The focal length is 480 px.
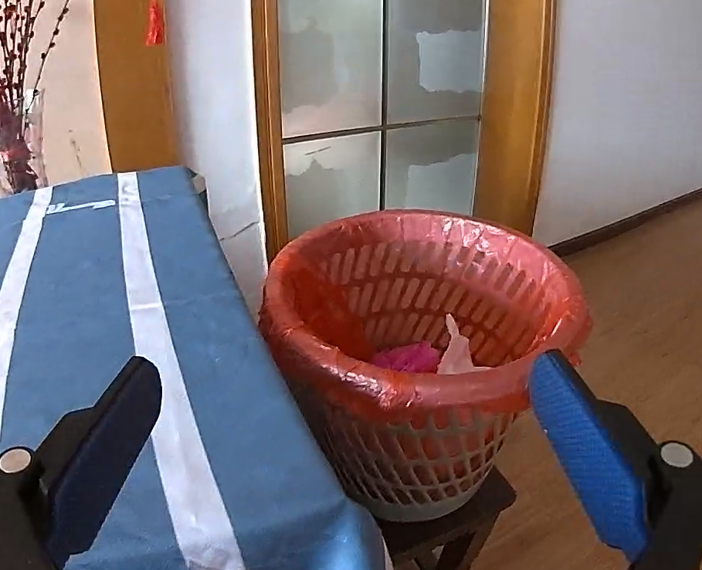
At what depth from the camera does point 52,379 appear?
0.280m

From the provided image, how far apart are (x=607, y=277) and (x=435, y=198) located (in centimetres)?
81.1

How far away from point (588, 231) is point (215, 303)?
1997mm

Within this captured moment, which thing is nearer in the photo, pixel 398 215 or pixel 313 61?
pixel 398 215

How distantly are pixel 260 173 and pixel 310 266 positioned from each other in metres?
0.742

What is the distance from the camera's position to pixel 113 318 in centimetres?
34.5

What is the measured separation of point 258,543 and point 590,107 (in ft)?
6.183

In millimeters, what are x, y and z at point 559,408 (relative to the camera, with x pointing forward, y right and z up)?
(98, 47, -29)

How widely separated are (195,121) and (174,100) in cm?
7.1

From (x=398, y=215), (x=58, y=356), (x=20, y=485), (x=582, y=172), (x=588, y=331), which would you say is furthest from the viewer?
(x=582, y=172)

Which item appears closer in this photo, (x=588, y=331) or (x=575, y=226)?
(x=588, y=331)

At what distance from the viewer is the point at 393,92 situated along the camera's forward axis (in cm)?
152.8

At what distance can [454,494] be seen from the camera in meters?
0.457

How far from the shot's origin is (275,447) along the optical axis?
9.92 inches

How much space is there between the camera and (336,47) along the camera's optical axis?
1359mm

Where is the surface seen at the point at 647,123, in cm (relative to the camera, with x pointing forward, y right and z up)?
(183.6, 140.8, 71.7)

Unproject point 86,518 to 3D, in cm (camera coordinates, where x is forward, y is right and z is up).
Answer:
(6.9, -4.7, -4.4)

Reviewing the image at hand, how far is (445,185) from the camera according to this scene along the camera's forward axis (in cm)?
182.9

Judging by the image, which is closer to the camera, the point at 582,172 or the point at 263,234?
the point at 263,234

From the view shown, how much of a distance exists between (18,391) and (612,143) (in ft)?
6.968

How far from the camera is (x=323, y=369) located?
0.328 meters

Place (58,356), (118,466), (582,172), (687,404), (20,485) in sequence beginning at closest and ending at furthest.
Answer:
(20,485) → (118,466) → (58,356) → (687,404) → (582,172)

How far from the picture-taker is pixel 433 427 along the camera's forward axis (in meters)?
0.357
